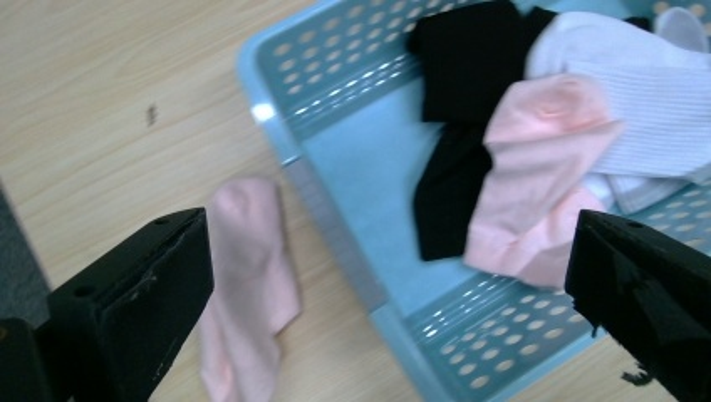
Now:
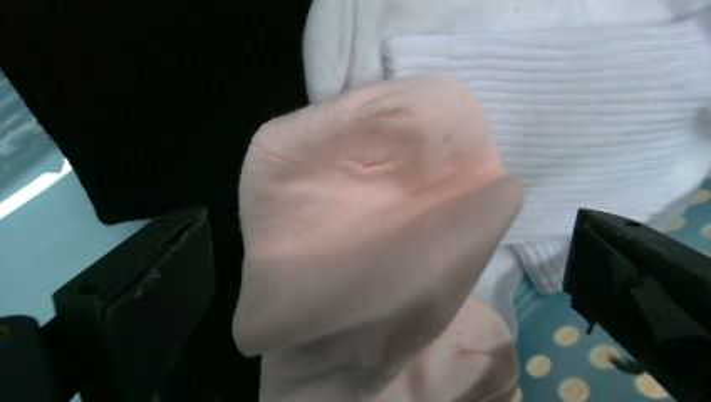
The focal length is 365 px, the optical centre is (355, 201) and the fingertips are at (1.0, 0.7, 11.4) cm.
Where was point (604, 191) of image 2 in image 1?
[667, 151]
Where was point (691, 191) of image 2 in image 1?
out of view
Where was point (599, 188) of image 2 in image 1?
[664, 148]
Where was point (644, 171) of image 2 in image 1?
[691, 143]
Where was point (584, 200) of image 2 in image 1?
[655, 154]
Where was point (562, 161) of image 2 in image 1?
[645, 130]
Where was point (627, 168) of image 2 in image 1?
[682, 139]
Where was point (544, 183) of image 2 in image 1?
[633, 140]
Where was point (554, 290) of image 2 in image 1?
[632, 210]
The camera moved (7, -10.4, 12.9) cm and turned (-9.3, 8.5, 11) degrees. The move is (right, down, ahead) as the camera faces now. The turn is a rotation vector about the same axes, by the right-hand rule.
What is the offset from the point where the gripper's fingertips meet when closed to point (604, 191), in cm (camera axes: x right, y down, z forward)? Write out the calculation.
Match in image 1: (667, 151)
Lens distortion: small
With the camera's turn undone = (667, 151) rotated by (9.3, -8.5, -11) degrees = (576, 46)
Disparity in y = 46 - 191 = -145 px
Pixels from centre = 46 - 201 = -155 px
Depth = (focal length * move down - pixels from centre * move ahead) / disparity = (365 * (-10.4) - (-155) * 12.9) / (-145) = (-3796 - (-1999.5)) / (-145) = -1796.5 / (-145) = 12.4 cm
Right of the camera = (x - centre x) * depth / focal length = (604 - 355) * 12.4 / 365 = 8.5 cm
Down from the camera = (y - centre y) * depth / focal length = (191 - 201) * 12.4 / 365 = -0.3 cm
Offset = (right, down, depth) - fingertips = (8.5, -0.3, 12.4) - (1.0, 0.7, 11.4) = (7.5, -1.0, 1.0) cm
Is that point where the fingertips would close? no
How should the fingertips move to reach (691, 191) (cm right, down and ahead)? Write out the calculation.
Match in image 1: out of view, so can't triangulate
Estimated depth ≈ 12.6 cm
Right of the camera = (x - centre x) * depth / focal length = (691 - 355) * 12.6 / 365 = 11.6 cm
Down from the camera = (y - centre y) * depth / focal length = (191 - 201) * 12.6 / 365 = -0.3 cm
Offset = (right, down, depth) - fingertips = (11.6, -0.3, 12.6) - (1.0, 0.7, 11.4) = (10.6, -1.0, 1.2) cm
Is that point where the fingertips would close? no
